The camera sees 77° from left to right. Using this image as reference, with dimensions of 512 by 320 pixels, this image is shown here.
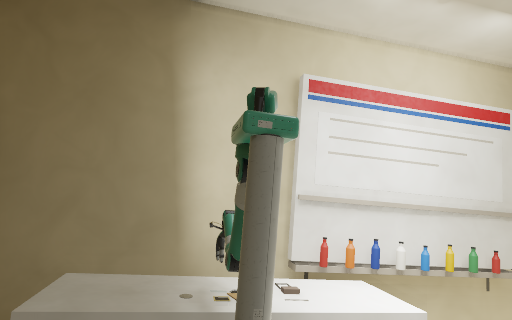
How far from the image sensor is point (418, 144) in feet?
9.223

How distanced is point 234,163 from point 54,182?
1286 millimetres

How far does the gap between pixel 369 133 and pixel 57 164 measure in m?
2.420

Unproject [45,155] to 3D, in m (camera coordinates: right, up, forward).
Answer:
(-1.479, 0.032, 2.249)

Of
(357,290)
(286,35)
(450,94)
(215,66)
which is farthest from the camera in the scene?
(450,94)

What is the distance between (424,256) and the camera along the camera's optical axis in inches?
102.66

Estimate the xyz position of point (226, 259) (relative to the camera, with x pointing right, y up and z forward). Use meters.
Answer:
(-0.129, -0.434, 1.396)

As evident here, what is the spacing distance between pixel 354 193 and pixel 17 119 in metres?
2.566

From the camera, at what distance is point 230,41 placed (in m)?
2.641

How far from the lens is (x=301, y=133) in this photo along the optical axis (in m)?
2.576

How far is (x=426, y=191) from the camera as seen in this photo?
109.56 inches

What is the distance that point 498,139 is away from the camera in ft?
9.902

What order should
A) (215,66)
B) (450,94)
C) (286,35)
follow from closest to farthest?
(215,66)
(286,35)
(450,94)

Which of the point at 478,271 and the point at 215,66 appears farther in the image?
the point at 478,271

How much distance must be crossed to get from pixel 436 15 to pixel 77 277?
3.144 m

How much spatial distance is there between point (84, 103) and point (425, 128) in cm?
280.9

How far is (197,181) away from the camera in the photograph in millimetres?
2470

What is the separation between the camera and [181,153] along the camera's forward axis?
96.96 inches

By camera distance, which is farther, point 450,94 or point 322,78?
point 450,94

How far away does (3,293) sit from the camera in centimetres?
211.3

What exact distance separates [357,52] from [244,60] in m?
1.059

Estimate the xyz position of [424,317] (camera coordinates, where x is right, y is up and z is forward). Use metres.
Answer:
(0.916, -0.856, 1.740)

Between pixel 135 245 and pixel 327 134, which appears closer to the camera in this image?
pixel 135 245
